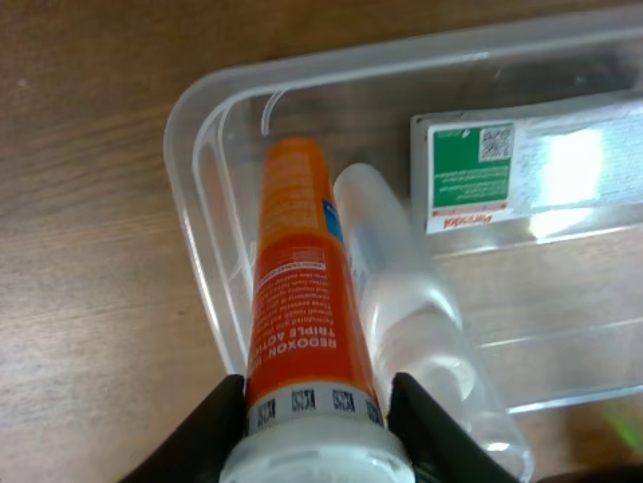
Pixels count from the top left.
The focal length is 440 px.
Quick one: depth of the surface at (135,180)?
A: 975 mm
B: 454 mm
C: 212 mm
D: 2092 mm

C

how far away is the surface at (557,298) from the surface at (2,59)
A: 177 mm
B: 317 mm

B

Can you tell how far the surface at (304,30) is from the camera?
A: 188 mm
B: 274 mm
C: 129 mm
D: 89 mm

A

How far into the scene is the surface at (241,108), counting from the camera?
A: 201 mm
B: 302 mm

A

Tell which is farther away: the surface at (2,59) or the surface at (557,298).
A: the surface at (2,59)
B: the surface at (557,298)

B

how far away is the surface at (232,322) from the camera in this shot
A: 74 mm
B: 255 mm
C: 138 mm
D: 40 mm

B

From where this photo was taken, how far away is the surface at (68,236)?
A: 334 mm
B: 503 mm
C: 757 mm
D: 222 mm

D

